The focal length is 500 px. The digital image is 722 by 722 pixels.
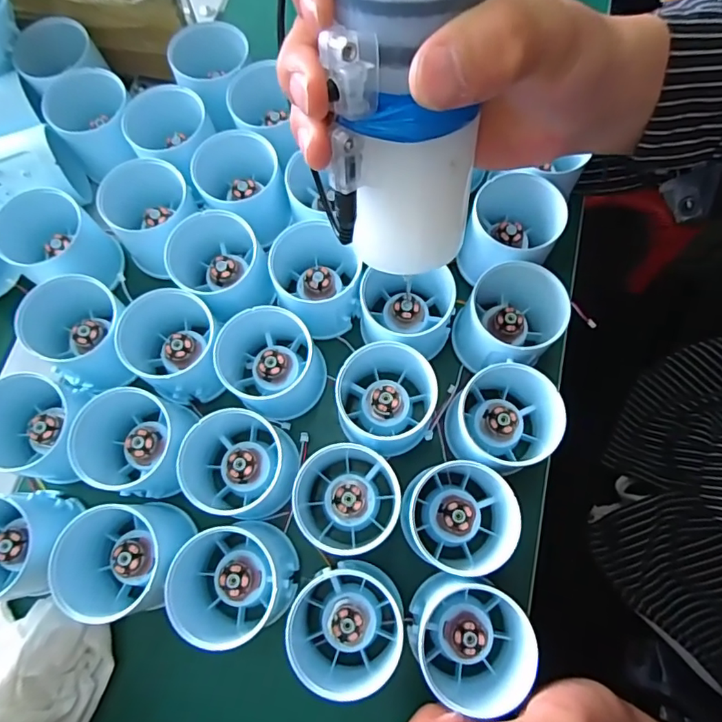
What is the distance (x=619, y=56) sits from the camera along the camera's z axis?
0.657 feet

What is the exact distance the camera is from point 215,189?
0.34m

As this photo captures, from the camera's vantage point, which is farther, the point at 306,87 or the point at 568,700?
the point at 568,700

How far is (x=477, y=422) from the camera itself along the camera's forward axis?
0.28 metres

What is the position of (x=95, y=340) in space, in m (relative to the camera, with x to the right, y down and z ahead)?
(-0.152, -0.012, 0.288)

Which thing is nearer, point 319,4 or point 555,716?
point 319,4

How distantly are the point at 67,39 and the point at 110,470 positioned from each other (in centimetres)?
29.3

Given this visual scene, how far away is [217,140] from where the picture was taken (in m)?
0.30

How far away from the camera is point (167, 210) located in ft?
1.02

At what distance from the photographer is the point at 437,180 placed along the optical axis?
0.20 m

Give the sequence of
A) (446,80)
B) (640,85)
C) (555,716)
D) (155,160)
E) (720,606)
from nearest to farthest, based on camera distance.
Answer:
(446,80) < (555,716) < (640,85) < (155,160) < (720,606)

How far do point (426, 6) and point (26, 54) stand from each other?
32.7 centimetres

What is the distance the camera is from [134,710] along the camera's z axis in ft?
0.86

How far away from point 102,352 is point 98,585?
12.2cm

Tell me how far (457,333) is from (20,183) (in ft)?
0.93

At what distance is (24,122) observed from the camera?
0.33 m

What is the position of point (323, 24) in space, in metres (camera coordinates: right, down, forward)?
(-0.012, -0.105, 0.158)

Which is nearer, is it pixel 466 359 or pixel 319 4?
pixel 319 4

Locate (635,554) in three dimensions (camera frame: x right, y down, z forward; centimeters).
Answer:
(22.8, 16.1, 41.7)

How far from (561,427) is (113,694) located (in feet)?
0.88

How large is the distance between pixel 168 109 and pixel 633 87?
265 millimetres

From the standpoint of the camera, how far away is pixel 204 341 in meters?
0.30

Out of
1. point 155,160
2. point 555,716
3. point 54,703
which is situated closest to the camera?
point 555,716
